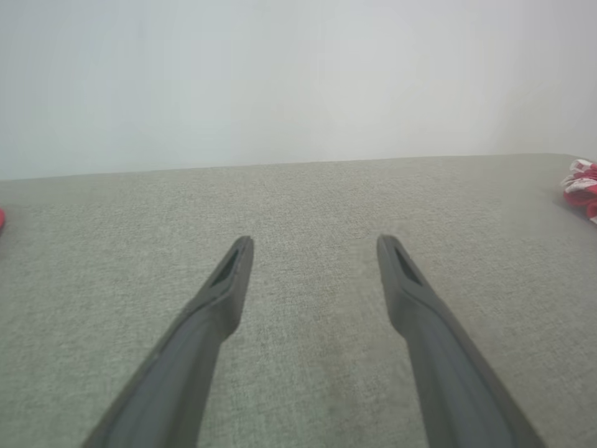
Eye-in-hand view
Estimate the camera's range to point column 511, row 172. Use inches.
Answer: 14.8in
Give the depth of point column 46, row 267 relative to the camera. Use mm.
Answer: 183mm
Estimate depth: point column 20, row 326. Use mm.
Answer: 148mm
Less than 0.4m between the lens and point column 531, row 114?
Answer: no
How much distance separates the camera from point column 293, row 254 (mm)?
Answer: 202mm
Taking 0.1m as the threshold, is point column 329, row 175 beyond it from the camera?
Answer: yes
